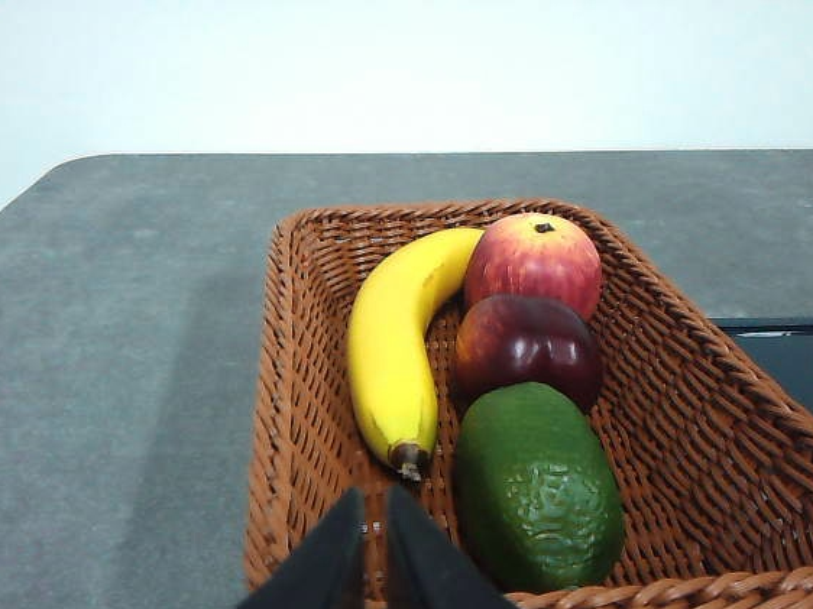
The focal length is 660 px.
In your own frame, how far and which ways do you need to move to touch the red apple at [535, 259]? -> Right: 7.6 cm, then up: 0.1 cm, then forward: 20.3 cm.
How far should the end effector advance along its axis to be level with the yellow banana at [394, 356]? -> 16.0 cm.
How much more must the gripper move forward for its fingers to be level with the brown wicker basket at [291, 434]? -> 10.2 cm.
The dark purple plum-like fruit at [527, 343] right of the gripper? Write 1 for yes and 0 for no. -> 1
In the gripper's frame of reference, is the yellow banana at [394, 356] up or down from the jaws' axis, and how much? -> Down: 3.2 cm.
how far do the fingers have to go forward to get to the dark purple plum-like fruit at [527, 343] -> 15.0 cm.
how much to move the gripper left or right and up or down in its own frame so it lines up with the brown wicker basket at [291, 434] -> Left: 3.1 cm, then down: 3.9 cm.
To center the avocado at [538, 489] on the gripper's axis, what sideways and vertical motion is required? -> Right: 5.2 cm, then down: 4.7 cm.
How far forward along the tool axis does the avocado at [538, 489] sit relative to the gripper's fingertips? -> 8.0 cm.
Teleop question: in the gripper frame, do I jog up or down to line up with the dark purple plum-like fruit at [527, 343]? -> Down.
